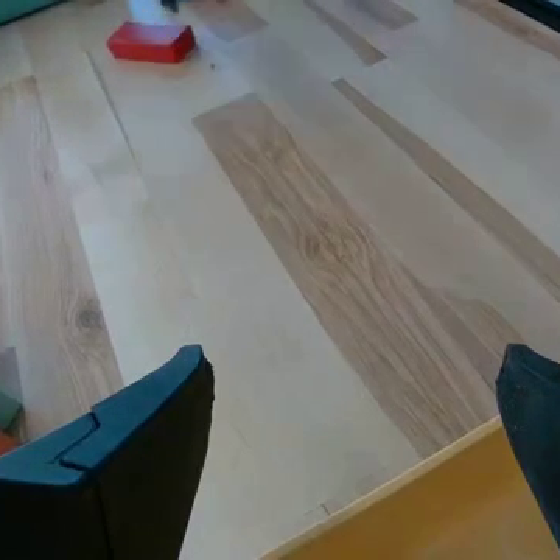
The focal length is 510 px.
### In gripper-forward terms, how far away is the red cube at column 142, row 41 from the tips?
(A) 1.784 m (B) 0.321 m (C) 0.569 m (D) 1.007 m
B

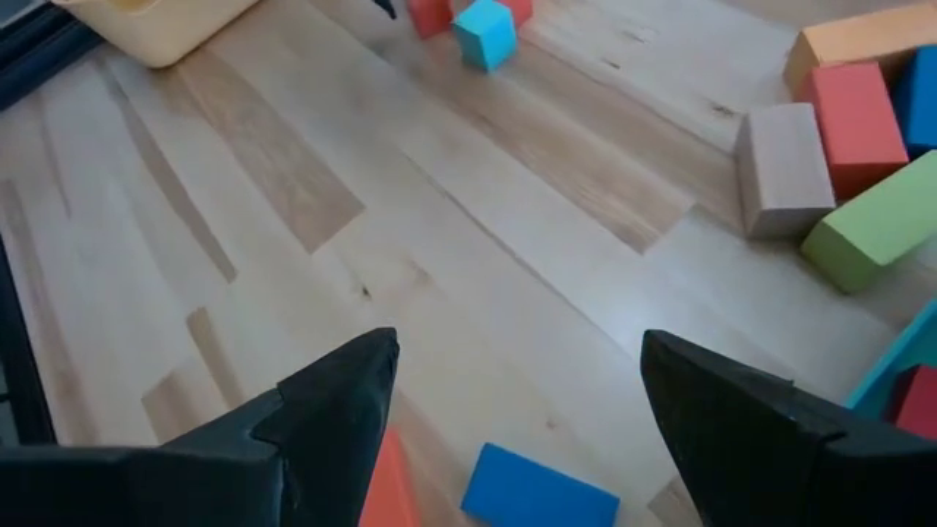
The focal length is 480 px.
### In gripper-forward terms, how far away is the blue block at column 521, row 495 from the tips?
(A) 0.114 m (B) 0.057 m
B

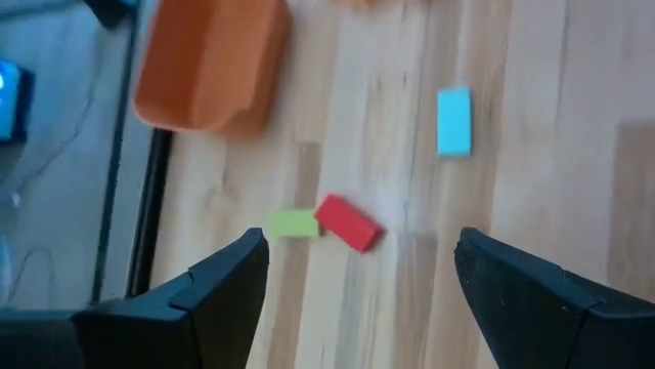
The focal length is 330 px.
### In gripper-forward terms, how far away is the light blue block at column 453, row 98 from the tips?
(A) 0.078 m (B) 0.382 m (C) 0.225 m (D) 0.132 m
C

